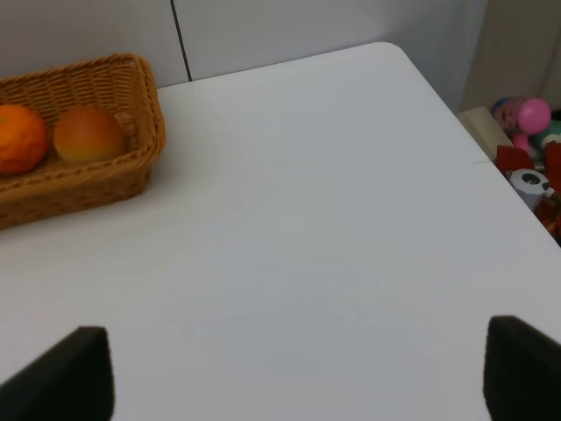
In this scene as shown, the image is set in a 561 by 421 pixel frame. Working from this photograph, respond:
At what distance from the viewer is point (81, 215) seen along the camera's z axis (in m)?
0.540

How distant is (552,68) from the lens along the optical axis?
84.5 centimetres

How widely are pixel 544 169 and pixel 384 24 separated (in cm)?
28.1

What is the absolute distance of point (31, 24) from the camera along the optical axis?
0.587m

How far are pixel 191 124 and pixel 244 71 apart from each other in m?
0.125

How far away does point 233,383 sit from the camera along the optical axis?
402mm

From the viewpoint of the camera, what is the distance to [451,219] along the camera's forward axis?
1.631ft

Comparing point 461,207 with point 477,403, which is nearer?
point 477,403

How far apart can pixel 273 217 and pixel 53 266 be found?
0.692 feet

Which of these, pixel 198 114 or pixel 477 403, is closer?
pixel 477 403

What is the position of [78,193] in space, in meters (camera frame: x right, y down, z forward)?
(-0.193, -0.020, 0.511)

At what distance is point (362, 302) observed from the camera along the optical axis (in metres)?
0.442

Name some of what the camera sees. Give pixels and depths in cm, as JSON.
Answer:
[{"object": "tan basket", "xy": [131, 167], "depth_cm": 48.3}]

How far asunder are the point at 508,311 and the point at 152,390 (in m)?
0.286

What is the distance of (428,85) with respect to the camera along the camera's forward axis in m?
0.651

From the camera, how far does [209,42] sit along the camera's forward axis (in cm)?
66.4

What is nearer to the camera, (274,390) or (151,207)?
(274,390)

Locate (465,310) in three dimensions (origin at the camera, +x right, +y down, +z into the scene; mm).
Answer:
(150, 77, 430)
